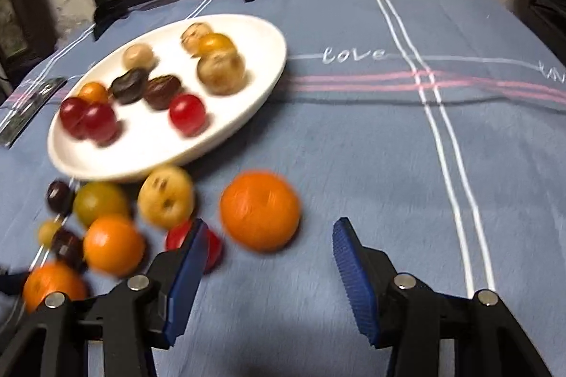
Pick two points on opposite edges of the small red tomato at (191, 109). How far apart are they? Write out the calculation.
Physical size ≈ 2.8 cm
Edge pixels: (175, 126), (201, 100)
Size in the image = √((201 − 175)² + (126 − 100)²) = 37 px
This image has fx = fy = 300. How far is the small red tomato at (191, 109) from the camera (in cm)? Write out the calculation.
Depth = focal length × physical size / size in the image = 300 × 2.8 / 37 = 22.7 cm
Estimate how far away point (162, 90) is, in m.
0.254
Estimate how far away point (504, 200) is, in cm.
14.7
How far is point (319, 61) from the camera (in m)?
0.280
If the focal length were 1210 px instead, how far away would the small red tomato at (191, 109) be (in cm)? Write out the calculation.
Depth = focal length × physical size / size in the image = 1210 × 2.8 / 37 = 91.6 cm
